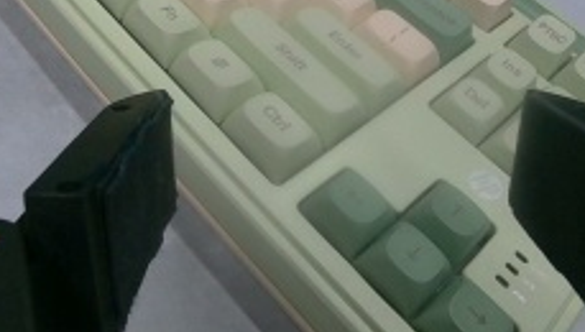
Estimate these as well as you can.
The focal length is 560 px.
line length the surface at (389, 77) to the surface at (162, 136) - 8.9 cm
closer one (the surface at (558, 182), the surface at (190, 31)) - the surface at (558, 182)
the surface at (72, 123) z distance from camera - 16.3 cm
